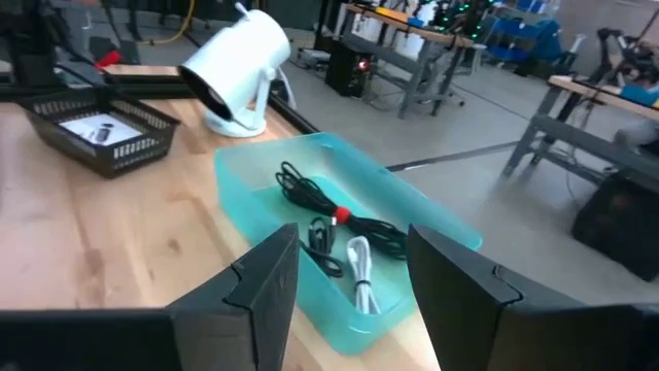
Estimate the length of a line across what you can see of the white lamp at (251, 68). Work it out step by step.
Actual span ≈ 19.1 cm
Endpoints: (205, 115), (286, 34)
Apparent span = sqrt((286 - 205)^2 + (115 - 34)^2) = 115 px
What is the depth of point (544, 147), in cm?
271.3
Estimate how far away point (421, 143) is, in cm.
288.8
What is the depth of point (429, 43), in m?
3.105
